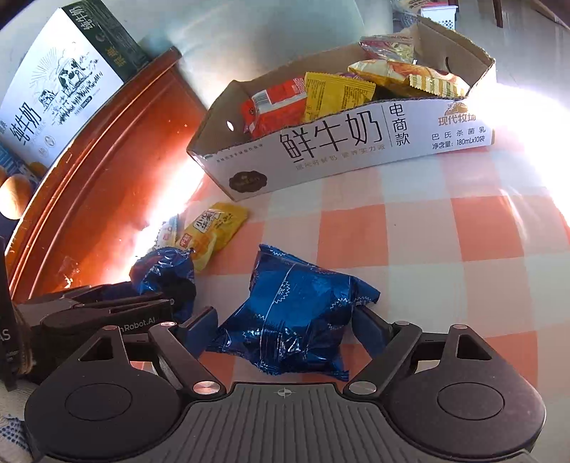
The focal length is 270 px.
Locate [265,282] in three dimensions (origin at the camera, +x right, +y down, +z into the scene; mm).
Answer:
(-10, 18, 136)

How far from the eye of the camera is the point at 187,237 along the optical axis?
275mm

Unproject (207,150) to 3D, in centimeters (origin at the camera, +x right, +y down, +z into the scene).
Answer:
(-8.1, -10.1, 25.5)

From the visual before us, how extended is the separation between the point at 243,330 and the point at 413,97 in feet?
0.696

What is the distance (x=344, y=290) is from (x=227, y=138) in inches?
9.52

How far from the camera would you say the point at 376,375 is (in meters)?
0.062

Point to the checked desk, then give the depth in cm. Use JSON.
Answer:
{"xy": [420, 232], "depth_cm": 18.3}

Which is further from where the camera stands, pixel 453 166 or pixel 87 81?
pixel 87 81

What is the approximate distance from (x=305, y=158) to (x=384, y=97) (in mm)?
100

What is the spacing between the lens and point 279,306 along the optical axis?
127 mm

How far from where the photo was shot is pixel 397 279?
0.175 meters

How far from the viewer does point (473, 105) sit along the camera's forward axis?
0.497 ft

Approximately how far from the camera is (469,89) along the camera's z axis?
14.2 cm

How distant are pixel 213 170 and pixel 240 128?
0.358 ft

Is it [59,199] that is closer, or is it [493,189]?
[493,189]

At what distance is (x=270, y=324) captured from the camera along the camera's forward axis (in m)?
0.122

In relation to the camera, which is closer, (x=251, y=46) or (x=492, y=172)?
(x=492, y=172)

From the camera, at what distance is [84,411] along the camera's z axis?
3.8 centimetres

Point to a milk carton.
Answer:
(61, 89)
